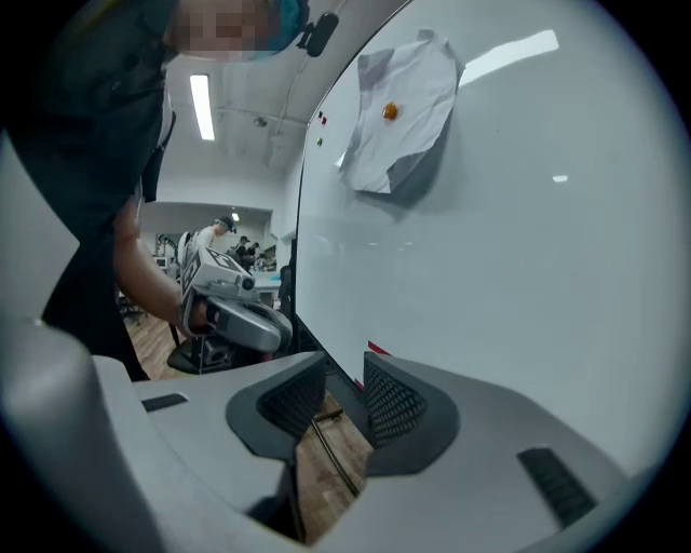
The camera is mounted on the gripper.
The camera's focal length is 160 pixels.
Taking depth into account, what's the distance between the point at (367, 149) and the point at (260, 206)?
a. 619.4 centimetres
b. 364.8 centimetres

b

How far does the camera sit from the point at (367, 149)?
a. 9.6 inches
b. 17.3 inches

a

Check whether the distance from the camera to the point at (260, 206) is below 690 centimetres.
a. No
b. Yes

b

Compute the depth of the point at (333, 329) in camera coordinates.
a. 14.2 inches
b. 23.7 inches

a

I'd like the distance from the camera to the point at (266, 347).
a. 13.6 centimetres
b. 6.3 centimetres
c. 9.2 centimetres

a

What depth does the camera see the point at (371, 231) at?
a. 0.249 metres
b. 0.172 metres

a

